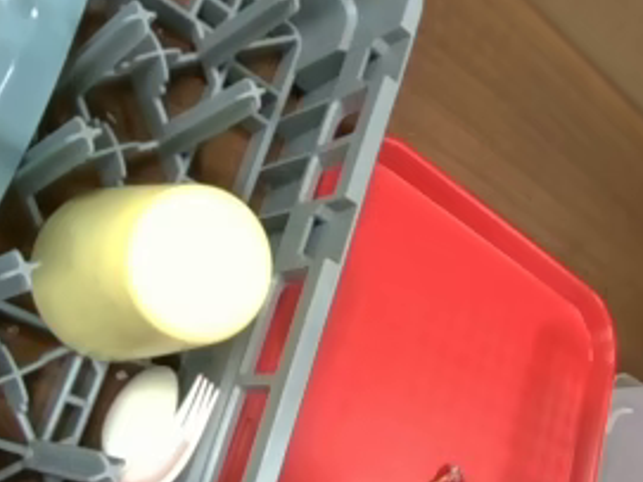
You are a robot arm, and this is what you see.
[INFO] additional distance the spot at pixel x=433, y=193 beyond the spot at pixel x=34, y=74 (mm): 183
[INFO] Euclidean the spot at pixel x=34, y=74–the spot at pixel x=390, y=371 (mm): 255
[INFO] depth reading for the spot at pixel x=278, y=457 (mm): 294
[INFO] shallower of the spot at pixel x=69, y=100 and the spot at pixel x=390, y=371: spot at pixel x=69, y=100
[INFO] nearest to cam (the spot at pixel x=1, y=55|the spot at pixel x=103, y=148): spot at pixel x=1, y=55
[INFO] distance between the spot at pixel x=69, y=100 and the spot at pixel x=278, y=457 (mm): 192
